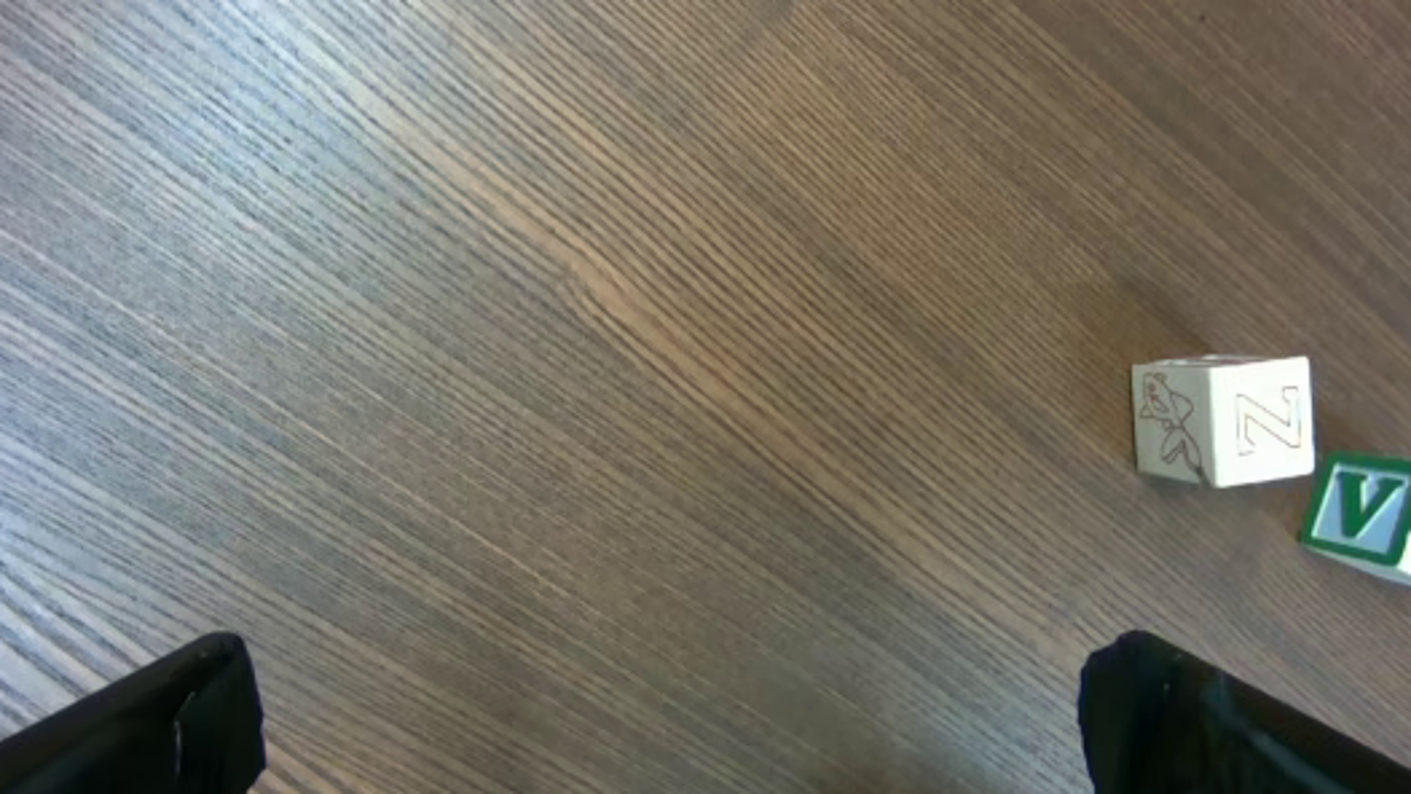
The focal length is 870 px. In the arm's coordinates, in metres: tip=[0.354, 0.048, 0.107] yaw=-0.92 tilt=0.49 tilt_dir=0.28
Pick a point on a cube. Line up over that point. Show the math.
Cube: at (1401, 519)
Spot straight below the gripper: (590, 507)
Offset right in the picture ≈ 0.209 m
Offset up in the picture ≈ -0.003 m
Picture right, in the arm's axes = (cos(yaw), sin(yaw)) = (cos(-0.92), sin(-0.92)) = (0.606, -0.796)
Picture up, in the arm's axes = (-sin(yaw), cos(yaw)) = (0.796, 0.606)
Move = offset right * picture right + offset up * picture up = 0.209 * (0.606, -0.796) + (-0.003) * (0.796, 0.606) = (0.124, -0.168) m
Target = tip + move = (0.354, 0.048) + (0.124, -0.168) = (0.478, -0.120) m
Distance to move = sqrt(0.124^2 + (-0.168)^2) = 0.209 m
Lined up to begin with (within 0.02 m)? 0.209 >= 0.02, so no
